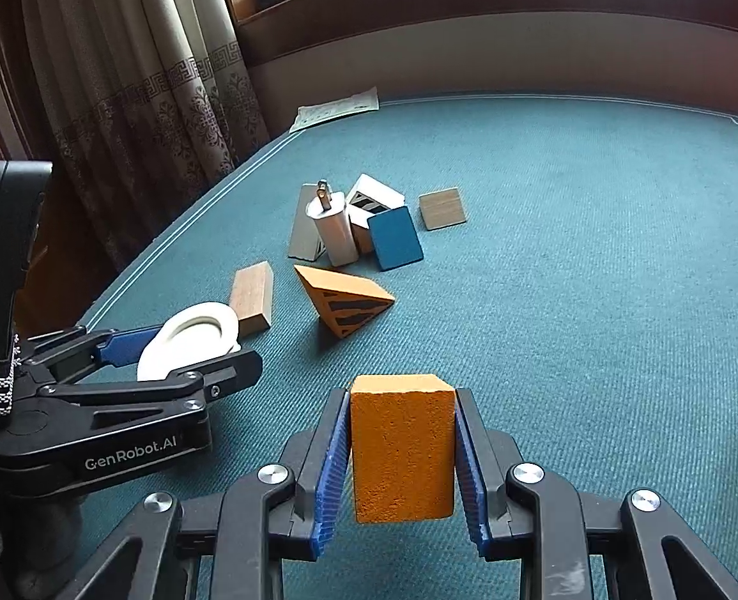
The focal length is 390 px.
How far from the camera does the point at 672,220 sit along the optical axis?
21.7 centimetres

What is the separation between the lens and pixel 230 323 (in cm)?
19.6

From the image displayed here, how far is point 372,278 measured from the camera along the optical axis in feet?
0.863

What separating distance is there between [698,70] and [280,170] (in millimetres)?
616

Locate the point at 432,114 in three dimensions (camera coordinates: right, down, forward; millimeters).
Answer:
(81, -249, 480)

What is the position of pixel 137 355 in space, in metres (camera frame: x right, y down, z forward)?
(-0.134, 0.032, 0.197)

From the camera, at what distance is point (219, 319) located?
0.200 meters

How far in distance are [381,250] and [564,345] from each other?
135 millimetres

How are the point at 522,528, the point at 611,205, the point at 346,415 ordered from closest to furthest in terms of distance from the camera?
the point at 522,528 → the point at 346,415 → the point at 611,205

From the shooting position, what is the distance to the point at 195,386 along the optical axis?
14.3 centimetres

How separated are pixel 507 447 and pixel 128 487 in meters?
0.223

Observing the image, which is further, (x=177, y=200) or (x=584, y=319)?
(x=177, y=200)

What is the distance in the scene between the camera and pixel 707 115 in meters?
0.324

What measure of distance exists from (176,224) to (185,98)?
1.427ft

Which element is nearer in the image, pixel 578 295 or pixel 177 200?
pixel 578 295

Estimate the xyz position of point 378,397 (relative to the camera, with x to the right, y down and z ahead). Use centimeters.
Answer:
(0.2, 2.6, 10.4)

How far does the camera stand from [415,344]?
0.695 feet

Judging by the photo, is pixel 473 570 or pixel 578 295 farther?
pixel 578 295

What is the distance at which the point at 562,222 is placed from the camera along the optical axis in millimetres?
250

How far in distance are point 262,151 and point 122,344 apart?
1.457 ft

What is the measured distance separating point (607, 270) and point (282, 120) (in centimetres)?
77.5

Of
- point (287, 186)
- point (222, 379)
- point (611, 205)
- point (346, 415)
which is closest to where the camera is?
point (346, 415)

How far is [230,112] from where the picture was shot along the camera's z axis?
76.2 cm
